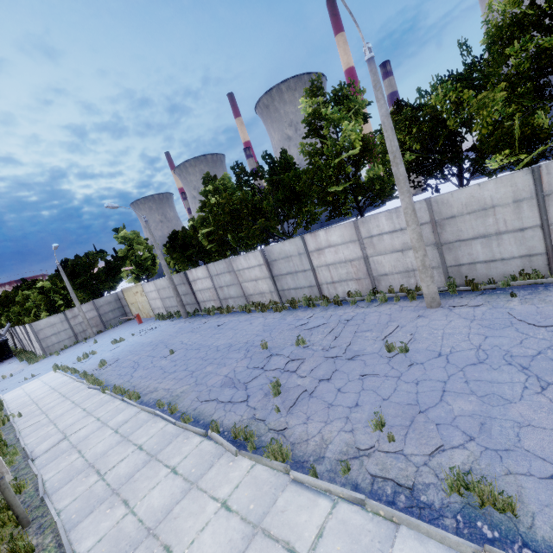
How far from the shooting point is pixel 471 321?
27.3ft

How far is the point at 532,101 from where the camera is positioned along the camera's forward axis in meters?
10.8

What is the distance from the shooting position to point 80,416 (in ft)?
37.1

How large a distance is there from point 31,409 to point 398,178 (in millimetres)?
20249

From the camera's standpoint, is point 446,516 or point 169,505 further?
point 169,505

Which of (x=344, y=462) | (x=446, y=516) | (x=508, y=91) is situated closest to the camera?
(x=446, y=516)

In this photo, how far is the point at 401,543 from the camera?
372 centimetres

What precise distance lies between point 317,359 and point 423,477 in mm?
4881

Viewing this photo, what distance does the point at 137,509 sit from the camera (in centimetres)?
582

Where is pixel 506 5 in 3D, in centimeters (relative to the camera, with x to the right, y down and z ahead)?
(840, -988, 1009)

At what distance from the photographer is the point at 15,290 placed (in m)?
46.4

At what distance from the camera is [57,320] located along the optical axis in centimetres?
2936

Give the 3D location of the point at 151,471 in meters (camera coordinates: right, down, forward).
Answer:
(-3.06, 4.78, 6.79)

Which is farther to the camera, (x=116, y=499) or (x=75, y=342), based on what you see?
(x=75, y=342)

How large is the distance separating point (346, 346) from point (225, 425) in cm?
450

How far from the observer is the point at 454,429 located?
16.8 ft

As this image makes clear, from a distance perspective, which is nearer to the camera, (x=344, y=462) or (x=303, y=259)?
(x=344, y=462)

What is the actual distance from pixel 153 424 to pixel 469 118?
16.4 m

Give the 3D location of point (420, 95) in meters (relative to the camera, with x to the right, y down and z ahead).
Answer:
(8.20, -10.32, 15.76)

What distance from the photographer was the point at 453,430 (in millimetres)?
5105

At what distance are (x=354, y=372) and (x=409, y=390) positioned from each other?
167 cm

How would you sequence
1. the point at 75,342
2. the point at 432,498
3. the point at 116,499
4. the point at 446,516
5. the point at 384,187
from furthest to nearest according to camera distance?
the point at 75,342 > the point at 384,187 > the point at 116,499 > the point at 432,498 > the point at 446,516

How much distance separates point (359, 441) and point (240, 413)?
3.61m
